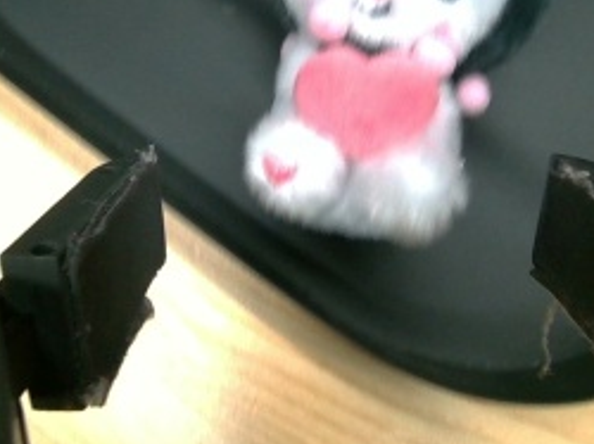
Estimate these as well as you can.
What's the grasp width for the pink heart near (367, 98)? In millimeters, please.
30 millimetres
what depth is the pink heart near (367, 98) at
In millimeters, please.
114 millimetres
